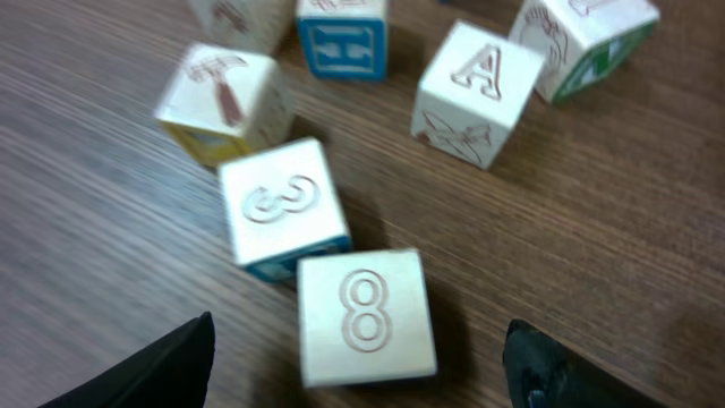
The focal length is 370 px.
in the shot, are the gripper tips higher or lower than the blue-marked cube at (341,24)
lower
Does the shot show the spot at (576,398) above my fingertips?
no
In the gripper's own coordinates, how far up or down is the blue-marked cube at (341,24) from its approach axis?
up: 7.5 centimetres
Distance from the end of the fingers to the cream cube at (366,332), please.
0.7 centimetres
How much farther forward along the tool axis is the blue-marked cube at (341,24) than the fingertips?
6.9 centimetres
